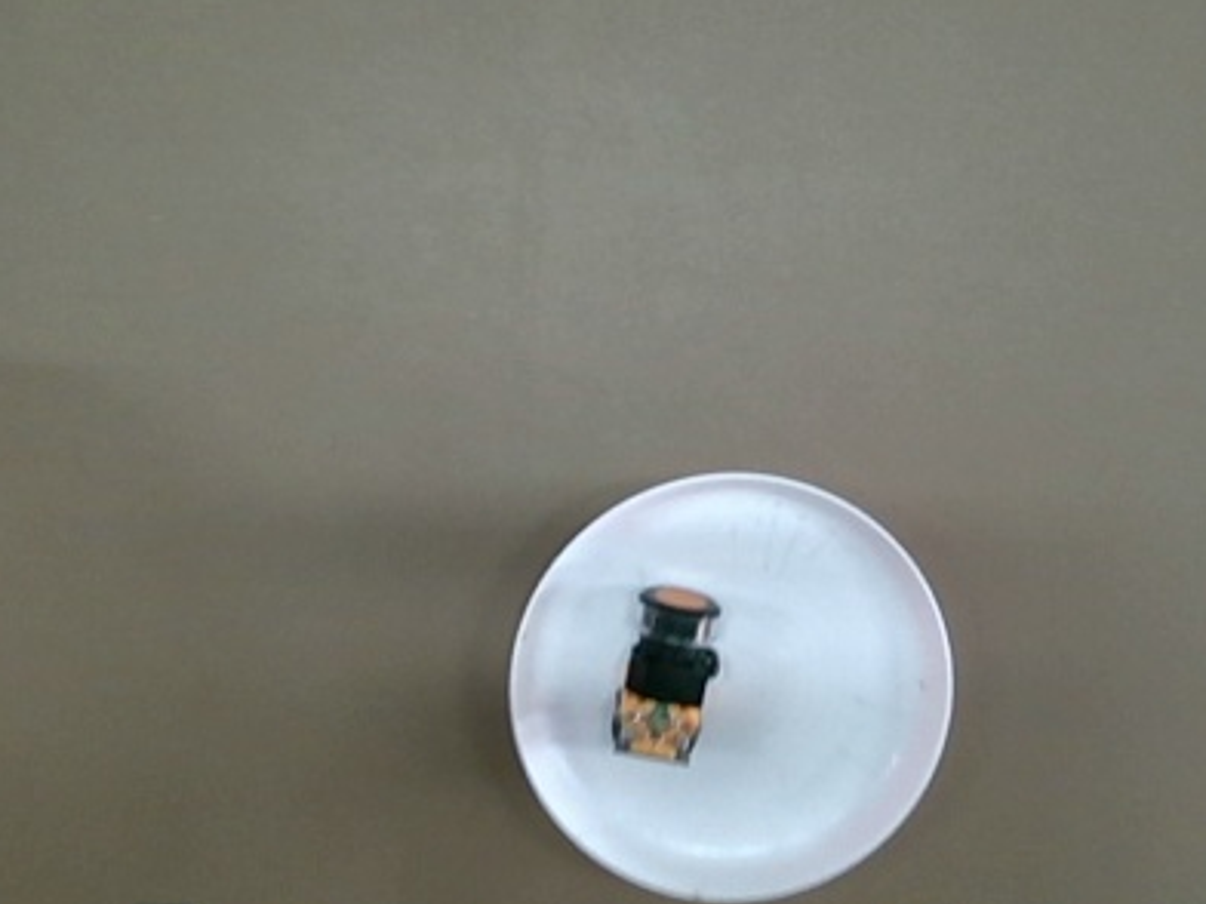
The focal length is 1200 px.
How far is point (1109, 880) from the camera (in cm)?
52.9
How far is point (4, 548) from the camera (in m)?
0.505
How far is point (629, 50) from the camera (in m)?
0.480
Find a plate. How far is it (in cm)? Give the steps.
Location: (819, 751)
Edges: (512, 688), (952, 688)
Span in the image = 952 - 512 = 440 px
True span: about 18.5 cm
Depth = focal length * true span / span in the image = 1200 * 18.5 / 440 = 50.5 cm
